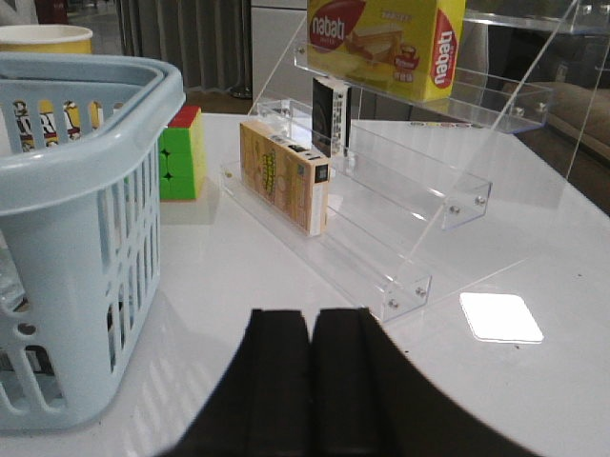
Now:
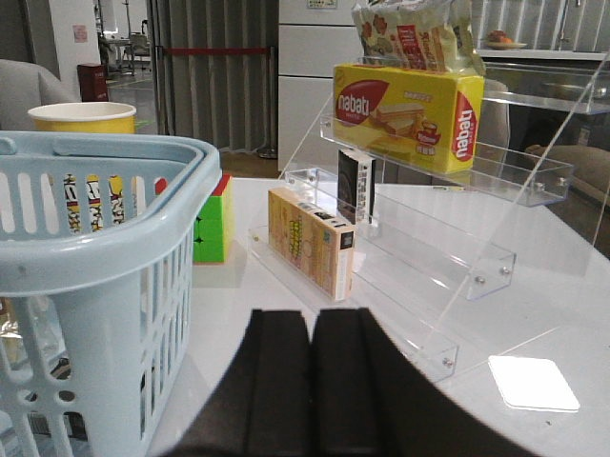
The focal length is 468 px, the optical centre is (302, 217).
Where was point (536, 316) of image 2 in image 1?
[507, 247]
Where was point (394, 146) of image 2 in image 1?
[370, 73]
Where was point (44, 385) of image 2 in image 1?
[1, 318]
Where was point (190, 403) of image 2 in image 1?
[163, 336]
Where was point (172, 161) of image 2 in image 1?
[130, 84]
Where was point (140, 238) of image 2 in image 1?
[92, 158]
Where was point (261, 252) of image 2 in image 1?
[234, 189]
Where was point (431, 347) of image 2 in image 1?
[404, 278]
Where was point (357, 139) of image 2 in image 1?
[333, 66]
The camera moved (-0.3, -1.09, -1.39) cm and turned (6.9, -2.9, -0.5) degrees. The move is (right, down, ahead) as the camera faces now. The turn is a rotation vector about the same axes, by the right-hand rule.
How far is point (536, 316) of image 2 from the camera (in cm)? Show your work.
Match in image 1: (507, 247)
Lens distortion: small
Without the rotation = (507, 247) rotated by (-6.9, 2.9, 0.5) degrees = (539, 308)
Disparity in y = 308 − 316 = -8 px, too small to triangulate
Depth ≈ 49.6 cm
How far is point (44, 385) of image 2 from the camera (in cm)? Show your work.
Match in image 1: (1, 318)
Lens distortion: small
Without the rotation = (1, 318) rotated by (-6.9, 2.9, 0.5) degrees = (23, 372)
Disparity in x = 23 − 44 = -21 px
Pixels from centre = 23 − 302 = -279 px
Depth = (focal length × move right − pixels from centre × move ahead) / disparity = (468 × (-0.3) − (-279) × (-1.39)) / (-21) = (-140.4 − 387.81) / (-21) = -528.21 / (-21) = 25.2 cm
